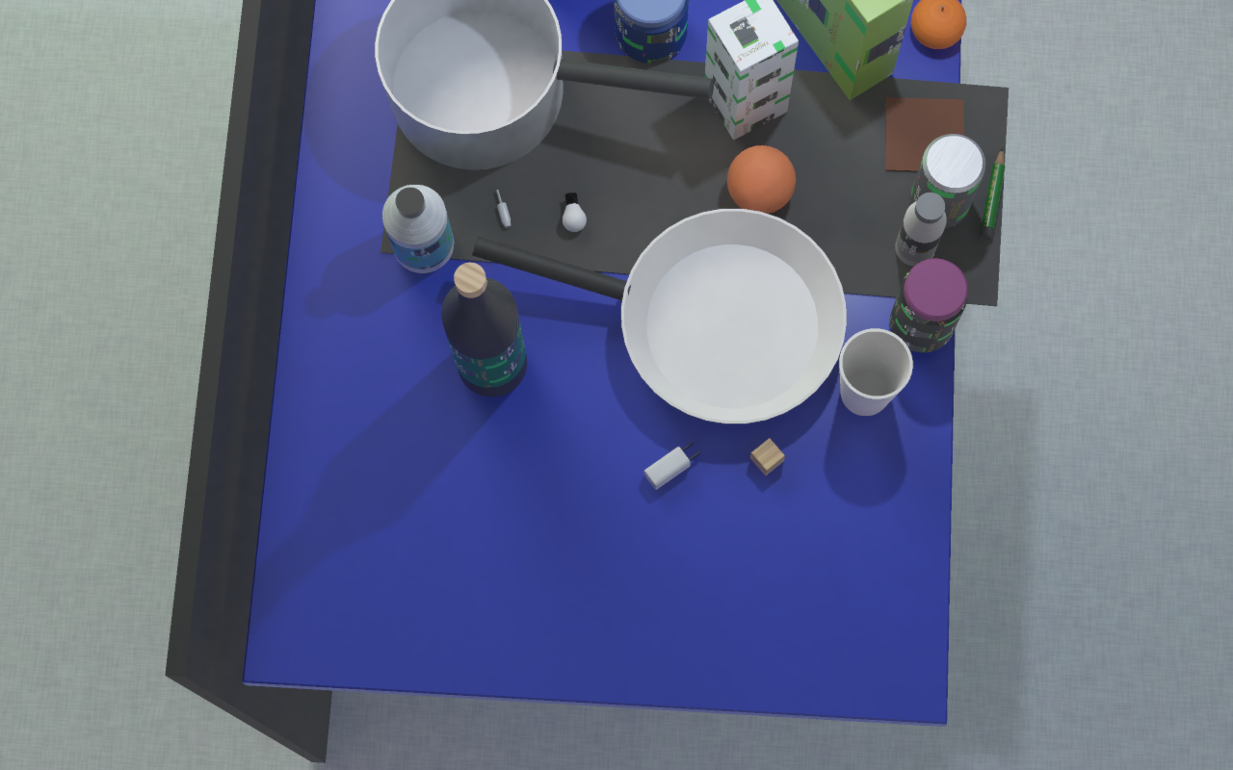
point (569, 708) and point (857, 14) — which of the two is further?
point (569, 708)

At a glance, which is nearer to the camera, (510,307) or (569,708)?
(510,307)

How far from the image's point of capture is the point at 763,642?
2.237m

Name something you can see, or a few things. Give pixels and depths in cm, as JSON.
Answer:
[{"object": "bottle", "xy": [921, 229], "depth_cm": 223.9}, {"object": "block", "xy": [767, 456], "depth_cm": 226.3}]

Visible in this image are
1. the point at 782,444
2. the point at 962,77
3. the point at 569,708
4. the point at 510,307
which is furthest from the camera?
the point at 962,77

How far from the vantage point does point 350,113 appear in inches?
94.44

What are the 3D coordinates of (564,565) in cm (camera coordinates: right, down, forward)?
(-5.4, 19.1, 226.2)

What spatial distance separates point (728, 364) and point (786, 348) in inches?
2.55

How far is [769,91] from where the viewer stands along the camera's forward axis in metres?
2.298

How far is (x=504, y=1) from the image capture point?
238.8 centimetres

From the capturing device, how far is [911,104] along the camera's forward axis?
238.5 cm

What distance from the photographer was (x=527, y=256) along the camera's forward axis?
2.281 metres

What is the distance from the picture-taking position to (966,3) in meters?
3.347

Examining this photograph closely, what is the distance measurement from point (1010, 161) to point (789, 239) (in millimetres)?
1063

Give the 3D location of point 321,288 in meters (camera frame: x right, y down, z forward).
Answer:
(-0.323, -0.106, 2.346)

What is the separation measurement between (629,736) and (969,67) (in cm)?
115.6

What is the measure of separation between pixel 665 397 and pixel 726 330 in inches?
4.57

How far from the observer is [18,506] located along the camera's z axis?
124.41 inches
